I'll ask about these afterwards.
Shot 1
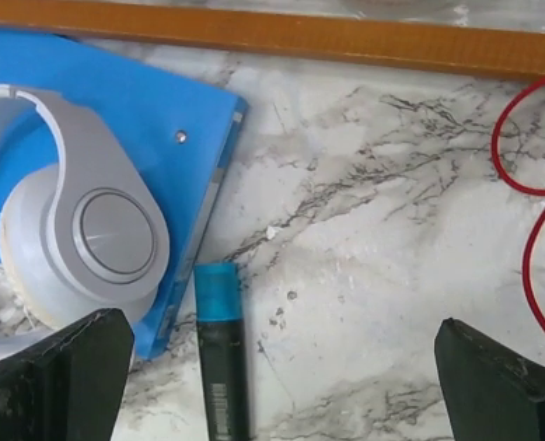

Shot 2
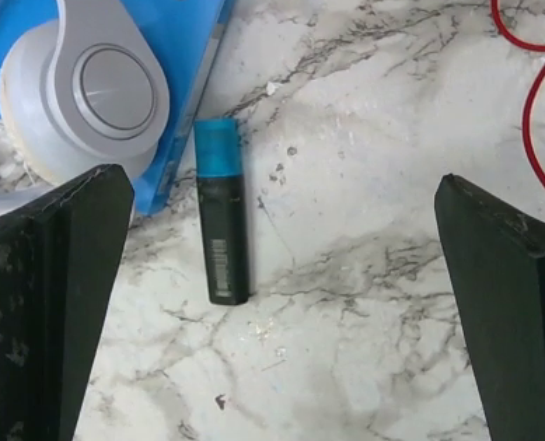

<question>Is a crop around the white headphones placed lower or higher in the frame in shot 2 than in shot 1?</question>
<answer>higher</answer>
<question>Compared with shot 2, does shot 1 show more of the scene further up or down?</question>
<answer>up</answer>
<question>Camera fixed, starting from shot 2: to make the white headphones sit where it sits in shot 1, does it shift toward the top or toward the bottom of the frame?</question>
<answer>toward the bottom</answer>
